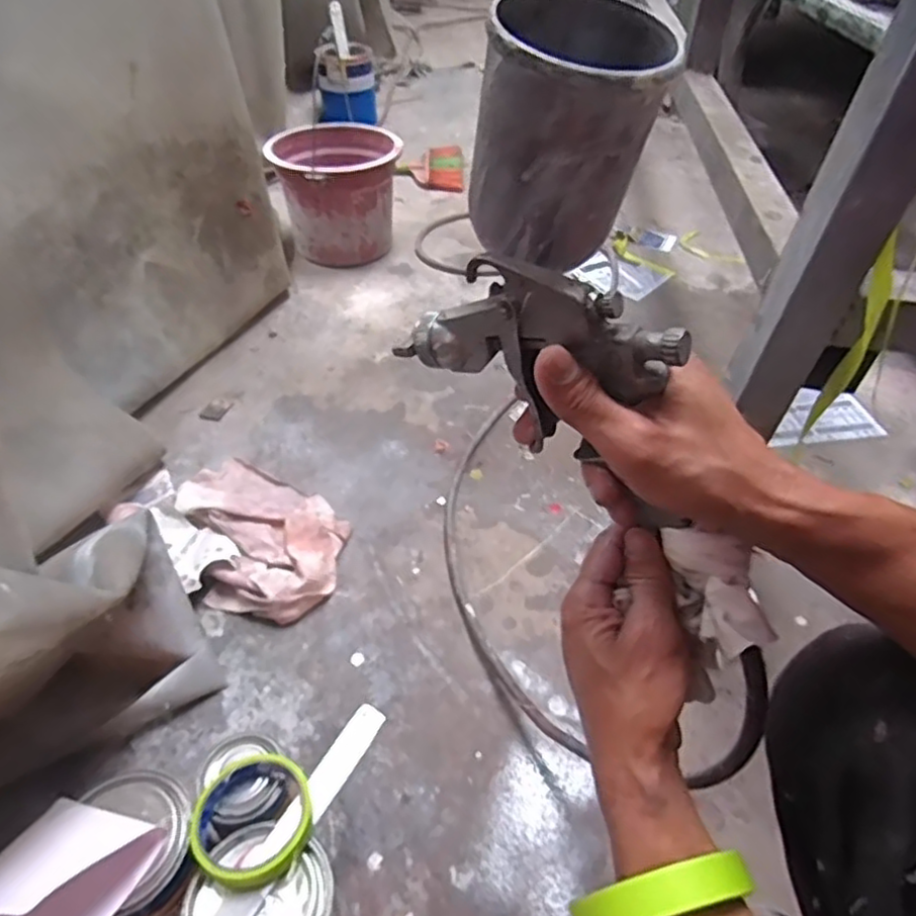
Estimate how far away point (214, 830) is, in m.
0.52
